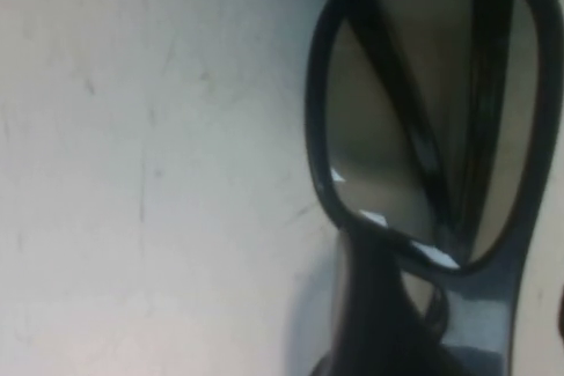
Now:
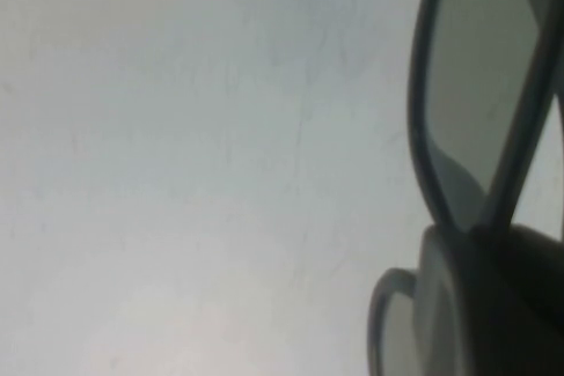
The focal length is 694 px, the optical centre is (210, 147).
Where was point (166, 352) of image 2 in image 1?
out of view
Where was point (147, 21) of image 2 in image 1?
out of view
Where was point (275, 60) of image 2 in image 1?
[88, 64]
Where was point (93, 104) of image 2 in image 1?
out of view
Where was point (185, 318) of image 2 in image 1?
out of view
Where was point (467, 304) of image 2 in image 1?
on the gripper
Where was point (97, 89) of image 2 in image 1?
out of view
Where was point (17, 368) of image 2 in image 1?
out of view
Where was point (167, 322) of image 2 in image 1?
out of view
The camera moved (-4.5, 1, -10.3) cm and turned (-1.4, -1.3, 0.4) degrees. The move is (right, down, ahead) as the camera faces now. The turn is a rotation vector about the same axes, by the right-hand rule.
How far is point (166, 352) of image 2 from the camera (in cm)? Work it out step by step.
Same point in image 1: out of view, so can't triangulate
Estimated depth ≈ 28.1 cm
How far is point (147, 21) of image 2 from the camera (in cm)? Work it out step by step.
Same point in image 1: out of view, so can't triangulate
Estimated depth ≈ 23.5 cm
